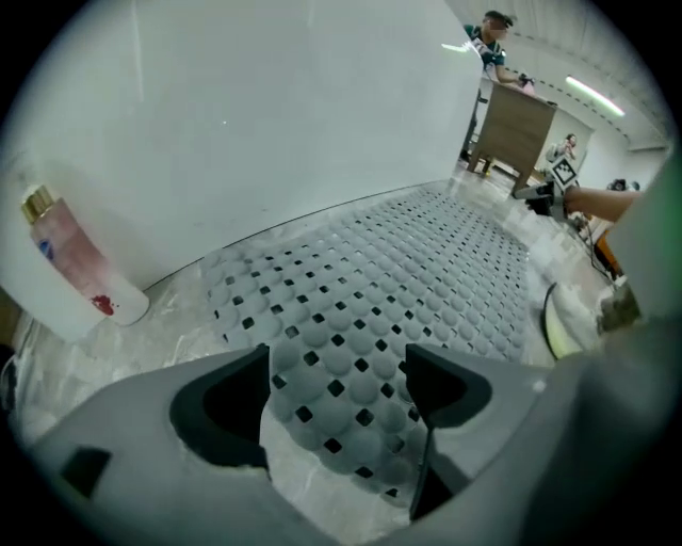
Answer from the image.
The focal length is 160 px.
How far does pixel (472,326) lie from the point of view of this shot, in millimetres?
Its depth is about 168 mm.
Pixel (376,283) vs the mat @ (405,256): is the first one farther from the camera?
No.
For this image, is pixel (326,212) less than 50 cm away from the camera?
Yes.
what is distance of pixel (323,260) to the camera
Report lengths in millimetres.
Maybe 220 mm.
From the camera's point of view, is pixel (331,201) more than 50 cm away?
No.
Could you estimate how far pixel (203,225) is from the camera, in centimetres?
Roughly 18.1 cm from the viewpoint.
